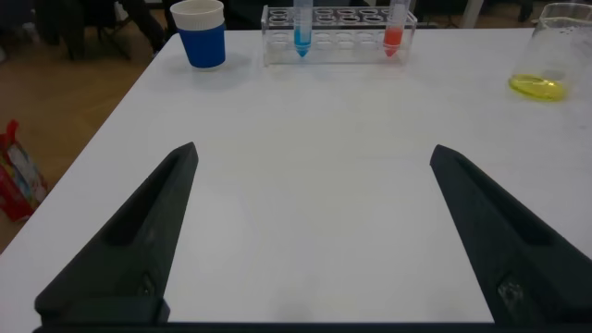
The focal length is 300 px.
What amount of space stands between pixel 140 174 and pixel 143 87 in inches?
7.56

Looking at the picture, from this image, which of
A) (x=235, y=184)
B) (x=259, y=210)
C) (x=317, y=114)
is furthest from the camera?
(x=317, y=114)

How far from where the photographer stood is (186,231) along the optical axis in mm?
263

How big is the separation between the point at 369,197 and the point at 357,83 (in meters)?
0.223

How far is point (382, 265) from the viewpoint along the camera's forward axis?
0.789ft

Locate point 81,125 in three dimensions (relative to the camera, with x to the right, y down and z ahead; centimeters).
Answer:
(-113.7, -21.8, 161.1)

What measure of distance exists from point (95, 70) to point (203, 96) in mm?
2133

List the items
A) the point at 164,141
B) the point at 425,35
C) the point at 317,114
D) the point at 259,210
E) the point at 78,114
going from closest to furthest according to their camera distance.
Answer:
1. the point at 259,210
2. the point at 164,141
3. the point at 317,114
4. the point at 425,35
5. the point at 78,114

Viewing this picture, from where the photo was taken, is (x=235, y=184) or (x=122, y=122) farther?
(x=122, y=122)

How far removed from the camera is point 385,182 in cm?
30.5

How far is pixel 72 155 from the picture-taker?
1430mm

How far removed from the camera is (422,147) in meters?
0.344

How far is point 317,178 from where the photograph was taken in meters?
0.309

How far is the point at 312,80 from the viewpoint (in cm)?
45.7

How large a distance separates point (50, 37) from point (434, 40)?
2616 mm

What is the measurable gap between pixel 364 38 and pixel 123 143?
392 millimetres

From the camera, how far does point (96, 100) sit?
1789 millimetres

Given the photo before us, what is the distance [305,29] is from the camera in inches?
17.99

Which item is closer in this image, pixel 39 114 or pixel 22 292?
pixel 22 292

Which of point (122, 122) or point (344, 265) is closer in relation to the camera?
point (344, 265)

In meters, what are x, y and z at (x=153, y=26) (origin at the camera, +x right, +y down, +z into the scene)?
(-0.901, -0.911, 1.941)

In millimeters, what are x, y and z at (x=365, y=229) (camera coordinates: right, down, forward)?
(66, 57, 264)

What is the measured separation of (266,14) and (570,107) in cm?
45.2
